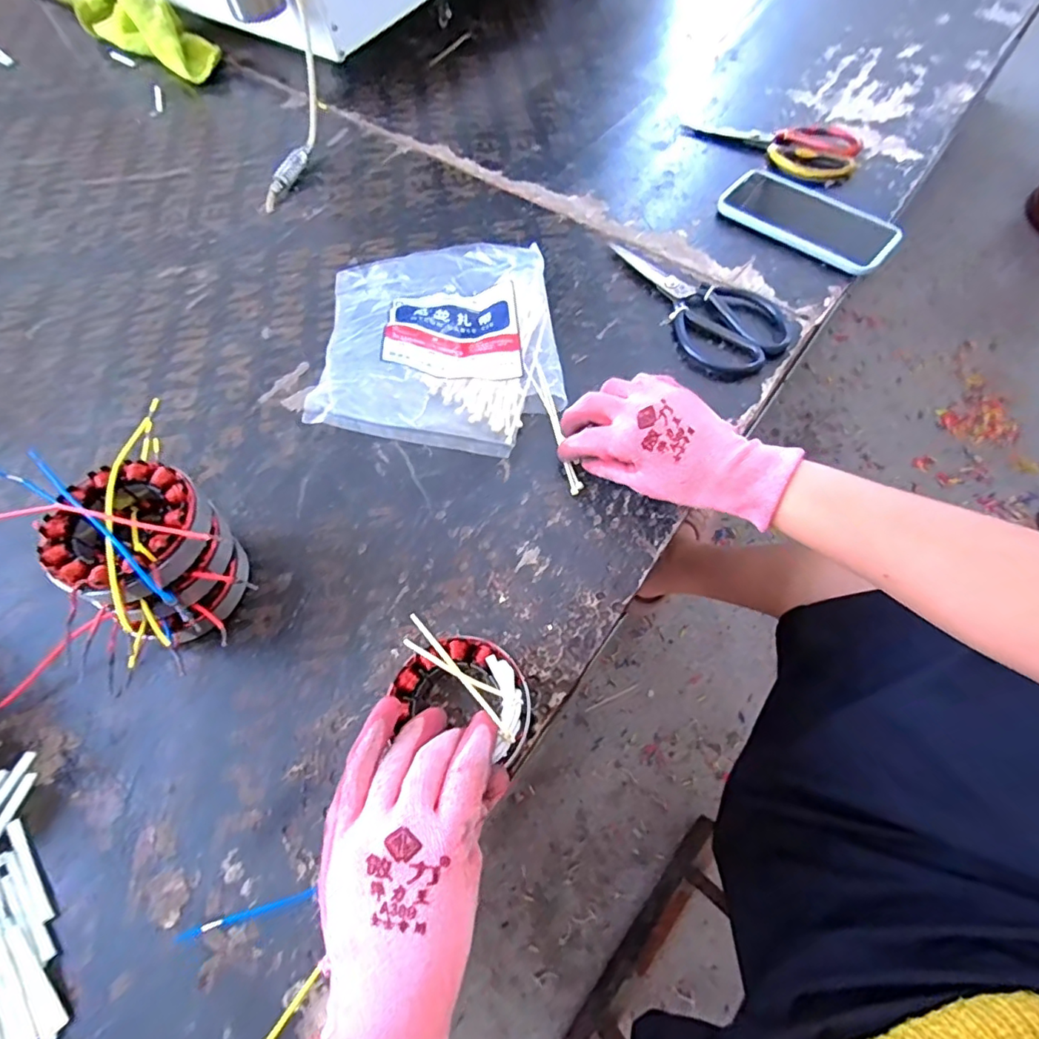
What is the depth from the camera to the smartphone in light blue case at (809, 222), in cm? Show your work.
Edges: (729, 187), (888, 256)
Real size parallel to the image plane ≈ 18.0 cm
Apparent size = √((888 − 729)² + (256 − 187)²) = 173 px
Focal length ≈ 530 px
Depth = focal length × real size / apparent size = 530 × 18.0 / 173 = 55.1 cm
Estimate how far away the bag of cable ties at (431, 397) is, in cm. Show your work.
Edges: (304, 397), (566, 397)
Real size parallel to the image plane ≈ 22.8 cm
Apparent size = 566 − 304 = 262 px
Depth = focal length × real size / apparent size = 530 × 22.8 / 262 = 46.1 cm
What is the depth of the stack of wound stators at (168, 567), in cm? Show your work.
Edges: (73, 485), (216, 627)
Real size parallel to the image plane ≈ 13.3 cm
Apparent size = √((216 − 73)² + (627 − 485)²) = 202 px
Depth = focal length × real size / apparent size = 530 × 13.3 / 202 = 34.9 cm
